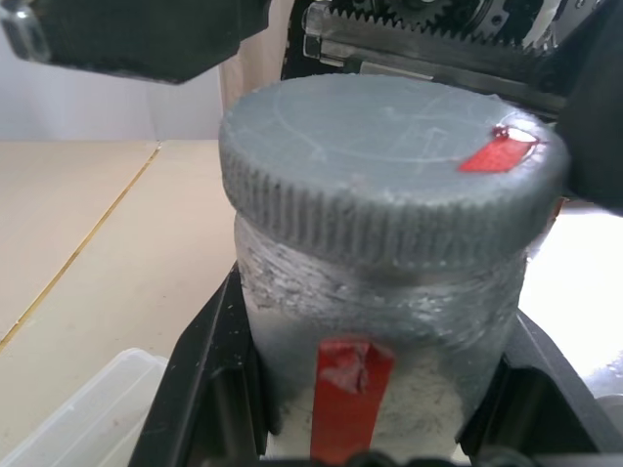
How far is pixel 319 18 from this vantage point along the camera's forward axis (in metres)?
0.095

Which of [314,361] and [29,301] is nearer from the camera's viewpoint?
[314,361]

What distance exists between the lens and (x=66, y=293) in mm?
318

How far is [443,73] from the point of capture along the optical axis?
3.28 inches

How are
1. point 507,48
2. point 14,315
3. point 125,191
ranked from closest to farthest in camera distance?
point 507,48 < point 14,315 < point 125,191

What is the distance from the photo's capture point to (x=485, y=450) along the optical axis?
6.6 cm

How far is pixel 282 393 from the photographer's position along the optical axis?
0.064 metres

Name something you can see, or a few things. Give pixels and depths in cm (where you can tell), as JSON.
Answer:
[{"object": "jar", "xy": [380, 322], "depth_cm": 5.3}, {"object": "box", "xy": [67, 420]}]

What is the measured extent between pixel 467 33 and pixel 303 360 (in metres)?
0.072

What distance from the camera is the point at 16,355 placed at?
10.41 inches

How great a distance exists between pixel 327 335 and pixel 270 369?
0.58 inches

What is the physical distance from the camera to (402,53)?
0.277ft

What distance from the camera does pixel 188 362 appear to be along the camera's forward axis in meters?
0.061

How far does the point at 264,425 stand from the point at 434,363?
0.111 feet

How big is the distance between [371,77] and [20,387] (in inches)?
11.30

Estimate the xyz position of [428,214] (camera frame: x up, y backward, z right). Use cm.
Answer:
(0.2, -4.9, 1.5)

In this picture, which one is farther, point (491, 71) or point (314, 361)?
point (491, 71)

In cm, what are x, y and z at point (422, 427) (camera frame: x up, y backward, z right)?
(-3.2, -6.2, 1.8)
